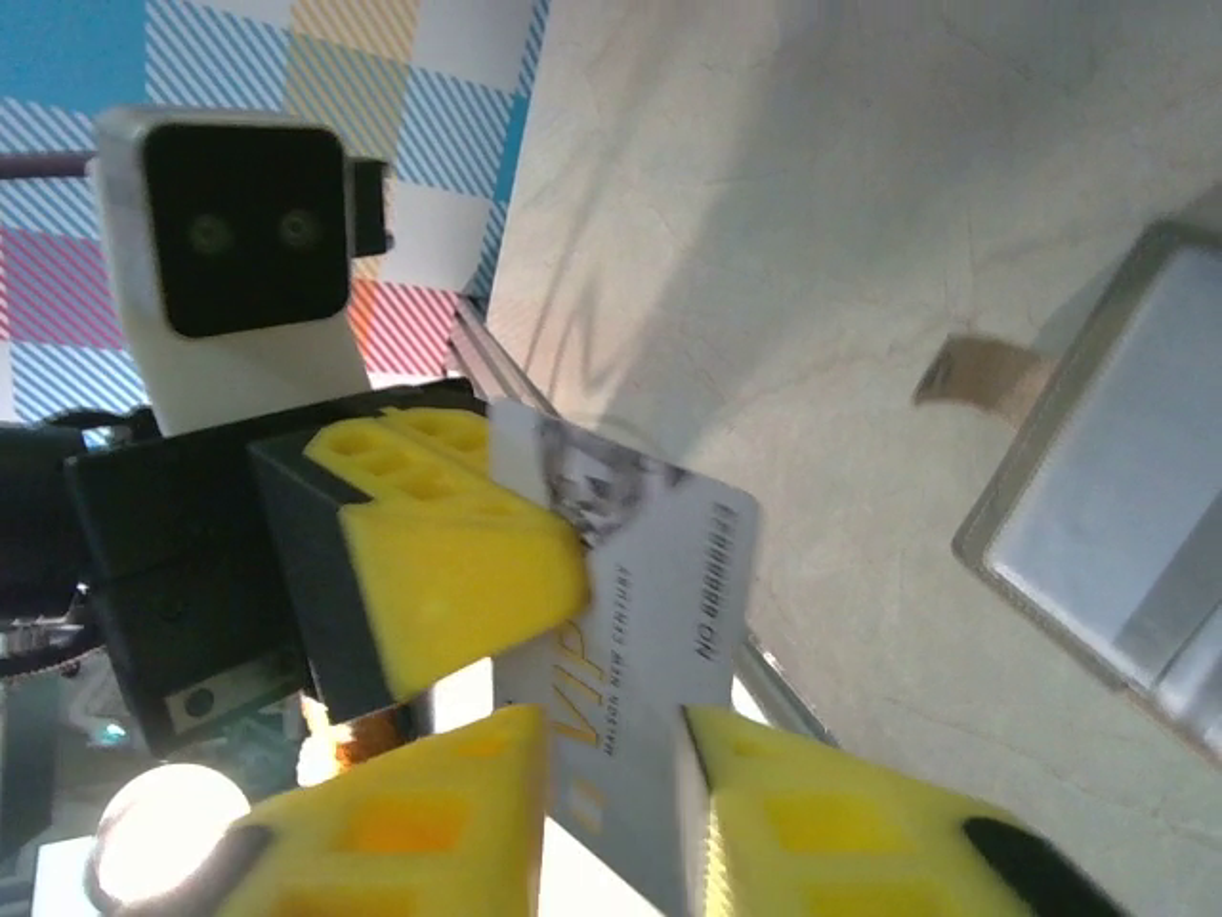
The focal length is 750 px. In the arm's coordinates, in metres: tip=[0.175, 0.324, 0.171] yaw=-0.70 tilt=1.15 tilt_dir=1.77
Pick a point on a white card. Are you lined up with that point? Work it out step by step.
White card: pixel (669, 533)
Going straight down, the gripper lands at: (1210, 661)
Offset right in the picture ≈ -0.005 m
Offset up in the picture ≈ 0.026 m
Picture right, in the arm's axes = (cos(yaw), sin(yaw)) = (cos(-0.70), sin(-0.70)) = (0.765, -0.644)
Picture up, in the arm's axes = (-sin(yaw), cos(yaw)) = (0.644, 0.765)
Move = offset right * picture right + offset up * picture up = -0.005 * (0.765, -0.644) + 0.026 * (0.644, 0.765) = (0.013, 0.023) m
New position = tip + move = (0.175, 0.324) + (0.013, 0.023) = (0.188, 0.347) m
Distance to move = sqrt(0.013^2 + 0.023^2) = 0.026 m
Lined up (within 0.02 m)? 0.026 >= 0.02, so no
